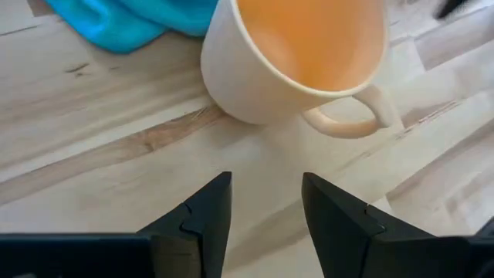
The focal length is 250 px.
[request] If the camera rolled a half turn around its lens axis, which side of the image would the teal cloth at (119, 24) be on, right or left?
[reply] right
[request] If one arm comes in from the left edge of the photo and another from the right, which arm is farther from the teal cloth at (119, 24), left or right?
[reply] right
